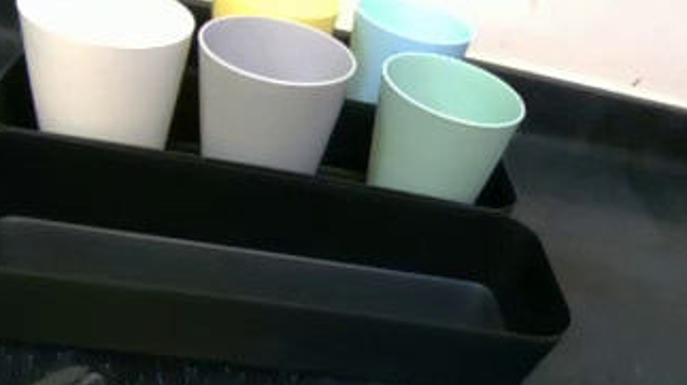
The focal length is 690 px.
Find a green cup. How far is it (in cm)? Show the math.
Location: (449, 132)
Edges: (376, 114), (510, 140)
Size in pixels = √((510 − 376)² + (140 − 114)²) = 136 px
True size ≈ 6.6 cm
Distance = focal length × true size / size in pixels = 690 × 6.6 / 136 = 33.5 cm
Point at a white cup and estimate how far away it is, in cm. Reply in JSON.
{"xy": [120, 47], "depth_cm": 29.2}
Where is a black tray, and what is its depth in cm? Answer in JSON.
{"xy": [81, 243], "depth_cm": 31.0}
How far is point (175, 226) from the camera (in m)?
0.324
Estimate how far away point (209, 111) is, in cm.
33.0
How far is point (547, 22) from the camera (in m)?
0.487
